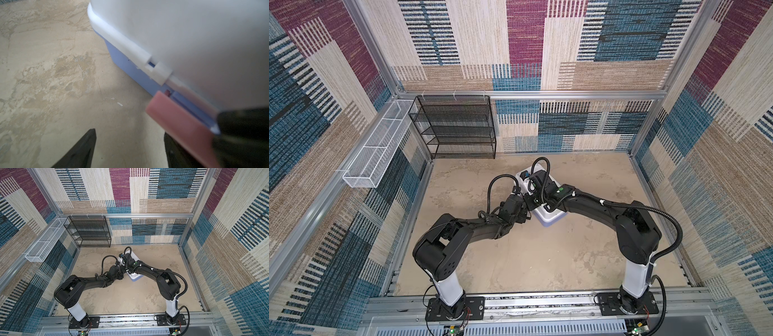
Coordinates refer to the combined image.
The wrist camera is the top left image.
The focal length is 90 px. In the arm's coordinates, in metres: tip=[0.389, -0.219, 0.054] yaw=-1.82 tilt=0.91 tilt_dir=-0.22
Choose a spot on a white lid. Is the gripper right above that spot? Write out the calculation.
White lid: at (189, 29)
Spot straight below the gripper: (130, 133)
Gap right in the image ≈ 0.034 m
Gap up in the image ≈ 0.047 m
Image right, in the arm's axes = (cos(yaw), sin(yaw)) = (cos(-1.82), sin(-1.82)) = (-0.247, -0.969)
Image up, in the arm's axes = (-sin(yaw), cos(yaw)) = (0.969, -0.247)
Move = gap right · image right + gap up · image up = 0.034 · (-0.247, -0.969) + 0.047 · (0.969, -0.247) = (0.037, -0.045) m
New position = tip + move = (0.389, -0.219) + (0.037, -0.045) = (0.426, -0.264) m
Length of the move = √(0.037² + (-0.045)²) = 0.058 m
Lined up (within 0.02 m)? 0.058 ≥ 0.02, so no
